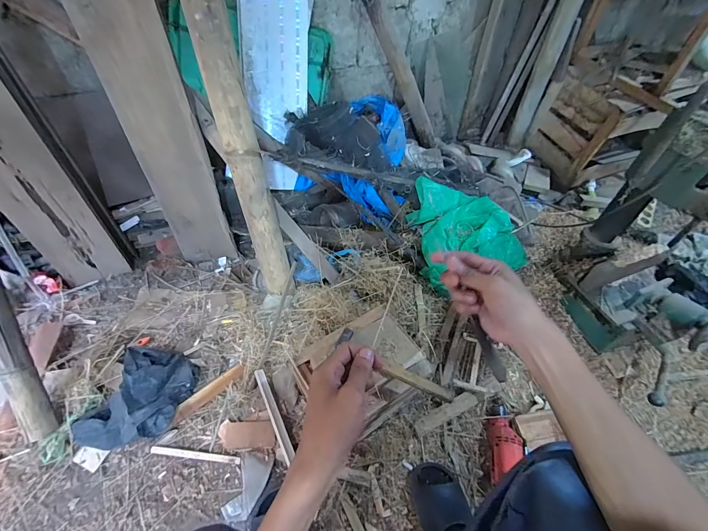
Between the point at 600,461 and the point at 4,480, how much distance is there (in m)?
1.080

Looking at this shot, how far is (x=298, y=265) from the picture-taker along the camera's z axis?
3.304 ft

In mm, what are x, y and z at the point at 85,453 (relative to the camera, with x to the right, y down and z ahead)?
(-599, 420, 731)

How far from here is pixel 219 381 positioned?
0.823 meters

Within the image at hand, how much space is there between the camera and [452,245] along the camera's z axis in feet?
3.137

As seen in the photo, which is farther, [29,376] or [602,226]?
[602,226]

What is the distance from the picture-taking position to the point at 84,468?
714 millimetres

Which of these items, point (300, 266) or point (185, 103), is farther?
point (300, 266)

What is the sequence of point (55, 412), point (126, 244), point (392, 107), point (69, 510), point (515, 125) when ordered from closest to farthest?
point (69, 510) < point (55, 412) < point (126, 244) < point (392, 107) < point (515, 125)

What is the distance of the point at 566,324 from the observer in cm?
92.5

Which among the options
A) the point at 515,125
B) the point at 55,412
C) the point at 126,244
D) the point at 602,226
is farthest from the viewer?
the point at 515,125

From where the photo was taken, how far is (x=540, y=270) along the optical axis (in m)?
1.018

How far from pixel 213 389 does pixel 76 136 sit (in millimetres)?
901

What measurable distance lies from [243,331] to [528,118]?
1488 mm

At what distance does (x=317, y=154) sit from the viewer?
3.096 feet

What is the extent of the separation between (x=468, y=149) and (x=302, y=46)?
0.847m

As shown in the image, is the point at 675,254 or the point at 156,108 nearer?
the point at 156,108

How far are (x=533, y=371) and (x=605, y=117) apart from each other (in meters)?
1.319

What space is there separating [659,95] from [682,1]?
0.903m

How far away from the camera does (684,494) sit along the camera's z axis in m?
0.272

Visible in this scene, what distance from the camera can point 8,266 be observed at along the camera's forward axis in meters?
0.972

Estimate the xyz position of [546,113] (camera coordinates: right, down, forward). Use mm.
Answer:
(841, -662, 1430)

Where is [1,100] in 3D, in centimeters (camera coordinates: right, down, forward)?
(-76.2, -35.7, 71.0)
